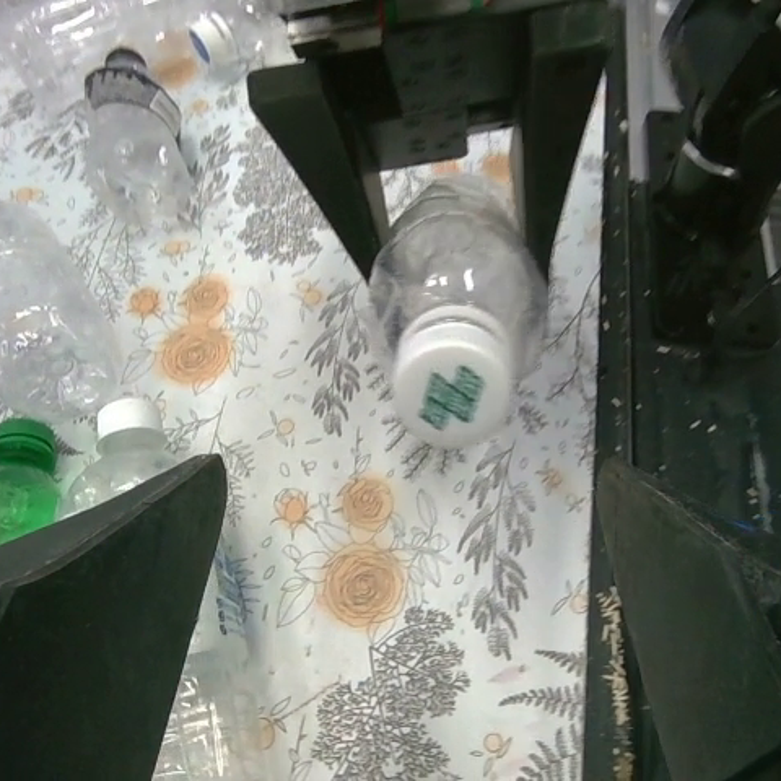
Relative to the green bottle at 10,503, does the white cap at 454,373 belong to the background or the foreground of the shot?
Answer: The foreground.
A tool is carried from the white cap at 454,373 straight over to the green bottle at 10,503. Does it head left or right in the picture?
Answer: Left.
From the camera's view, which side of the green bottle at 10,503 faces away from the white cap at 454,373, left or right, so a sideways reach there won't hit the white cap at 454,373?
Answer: Left.
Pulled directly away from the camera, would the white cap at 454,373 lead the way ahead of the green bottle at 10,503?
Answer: No.
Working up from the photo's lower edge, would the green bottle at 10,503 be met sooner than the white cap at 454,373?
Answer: Yes.
